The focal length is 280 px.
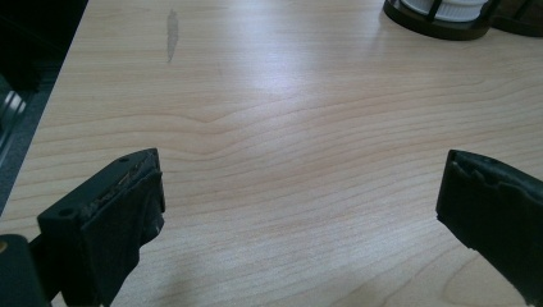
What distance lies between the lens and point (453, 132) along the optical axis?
0.582 ft

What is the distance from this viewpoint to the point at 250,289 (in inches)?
4.19

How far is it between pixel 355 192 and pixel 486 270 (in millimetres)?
63

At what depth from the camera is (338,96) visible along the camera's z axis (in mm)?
192

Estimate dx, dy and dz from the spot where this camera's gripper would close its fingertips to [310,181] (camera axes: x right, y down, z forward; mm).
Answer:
(10, 7, 29)

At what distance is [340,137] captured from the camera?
0.543 ft

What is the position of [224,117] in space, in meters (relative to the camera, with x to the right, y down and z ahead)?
(-0.028, -0.022, 0.169)

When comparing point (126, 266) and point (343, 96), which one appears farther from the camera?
point (343, 96)

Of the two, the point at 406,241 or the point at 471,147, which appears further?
the point at 471,147

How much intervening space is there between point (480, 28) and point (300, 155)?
0.247m

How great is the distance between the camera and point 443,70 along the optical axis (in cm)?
22.7

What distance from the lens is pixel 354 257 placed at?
0.387ft

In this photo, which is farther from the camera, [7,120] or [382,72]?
[7,120]

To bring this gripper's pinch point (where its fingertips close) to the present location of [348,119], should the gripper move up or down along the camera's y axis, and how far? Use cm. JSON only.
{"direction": "up", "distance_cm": 2.9}

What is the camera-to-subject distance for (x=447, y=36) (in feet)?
0.863

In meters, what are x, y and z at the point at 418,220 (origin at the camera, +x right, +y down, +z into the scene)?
(0.070, 0.032, 0.132)

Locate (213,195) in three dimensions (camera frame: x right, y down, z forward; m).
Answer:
(-0.028, 0.020, 0.133)

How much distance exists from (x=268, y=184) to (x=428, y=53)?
0.675 ft

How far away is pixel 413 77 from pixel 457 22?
0.357ft

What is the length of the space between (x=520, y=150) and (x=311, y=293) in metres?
0.163

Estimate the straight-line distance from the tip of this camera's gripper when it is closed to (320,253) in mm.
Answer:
37

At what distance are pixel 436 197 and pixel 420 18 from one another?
8.12 inches

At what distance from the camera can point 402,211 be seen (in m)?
0.135

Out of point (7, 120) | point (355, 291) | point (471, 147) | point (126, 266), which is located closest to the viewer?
point (126, 266)

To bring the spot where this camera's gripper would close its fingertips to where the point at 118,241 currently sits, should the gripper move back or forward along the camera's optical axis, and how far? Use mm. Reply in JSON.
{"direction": "back", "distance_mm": 47}

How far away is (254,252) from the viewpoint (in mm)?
116

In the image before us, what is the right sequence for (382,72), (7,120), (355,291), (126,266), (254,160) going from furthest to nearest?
(7,120), (382,72), (254,160), (355,291), (126,266)
